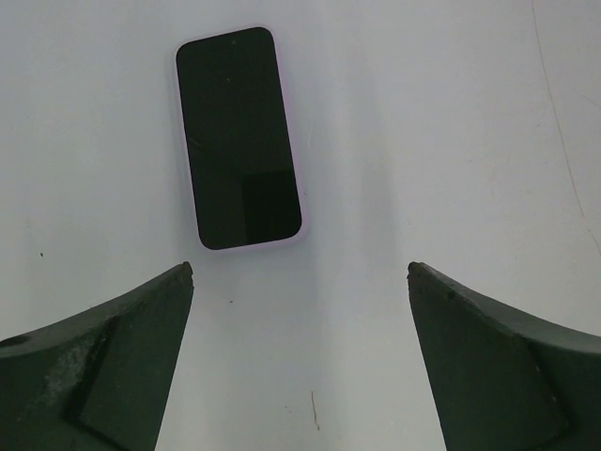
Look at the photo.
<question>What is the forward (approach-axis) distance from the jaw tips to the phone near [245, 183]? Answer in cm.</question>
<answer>9.6 cm</answer>
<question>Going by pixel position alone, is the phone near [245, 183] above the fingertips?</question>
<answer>yep</answer>
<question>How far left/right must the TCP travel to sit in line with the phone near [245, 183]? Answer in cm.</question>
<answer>left: 3.6 cm</answer>
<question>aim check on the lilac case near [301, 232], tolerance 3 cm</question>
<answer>nope</answer>
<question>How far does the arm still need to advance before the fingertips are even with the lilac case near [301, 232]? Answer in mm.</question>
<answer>72 mm</answer>
